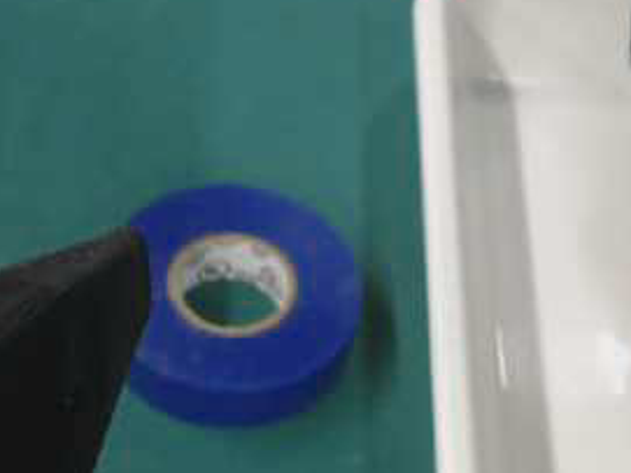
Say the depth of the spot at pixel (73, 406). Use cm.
13.6 cm
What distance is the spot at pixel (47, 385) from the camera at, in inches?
5.0 in
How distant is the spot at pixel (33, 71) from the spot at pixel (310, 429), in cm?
15.8 cm
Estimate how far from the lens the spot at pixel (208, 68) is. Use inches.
19.9 in
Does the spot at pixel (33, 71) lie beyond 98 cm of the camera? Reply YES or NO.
NO
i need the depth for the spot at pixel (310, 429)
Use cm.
42.2 cm
